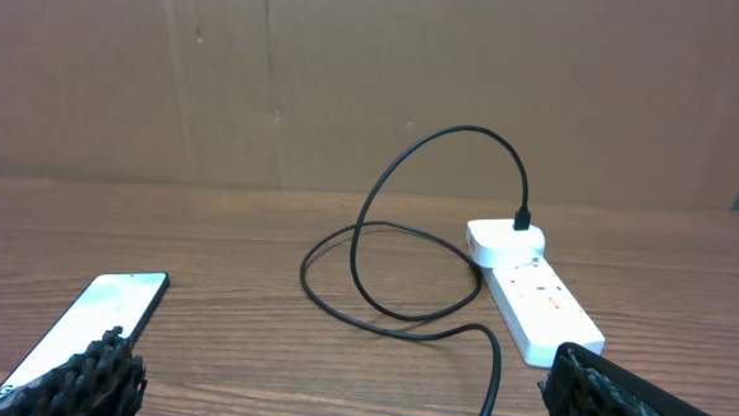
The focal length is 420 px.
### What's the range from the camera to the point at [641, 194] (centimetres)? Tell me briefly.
The distance from the camera to the point at [641, 194] is 60.0 centimetres.

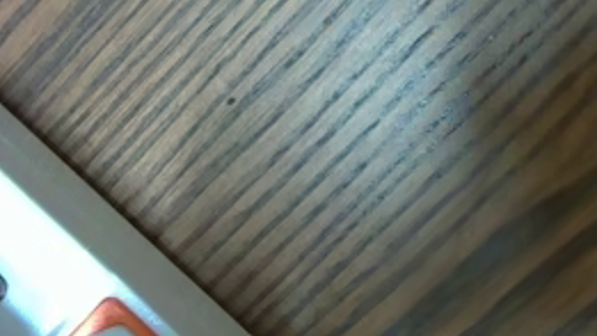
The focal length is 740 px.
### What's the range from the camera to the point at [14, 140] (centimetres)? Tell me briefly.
The distance from the camera to the point at [14, 140] is 14.2 centimetres.

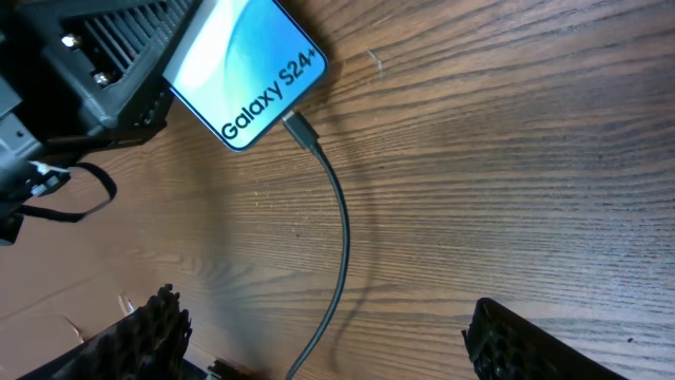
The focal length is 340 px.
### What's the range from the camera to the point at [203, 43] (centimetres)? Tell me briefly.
The distance from the camera to the point at [203, 43] is 18.0 centimetres.

